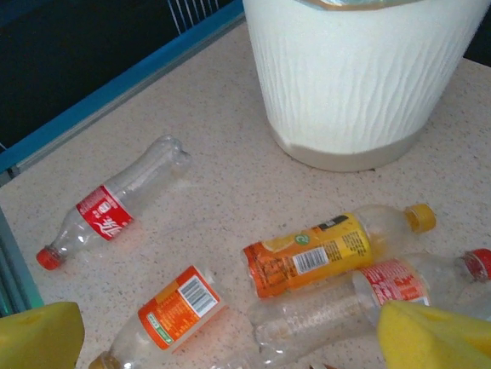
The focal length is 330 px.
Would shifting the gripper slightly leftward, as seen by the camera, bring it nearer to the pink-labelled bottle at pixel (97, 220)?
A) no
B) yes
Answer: B
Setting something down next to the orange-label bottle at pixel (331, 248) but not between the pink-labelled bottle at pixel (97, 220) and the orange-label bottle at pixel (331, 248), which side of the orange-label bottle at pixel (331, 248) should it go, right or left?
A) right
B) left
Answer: A
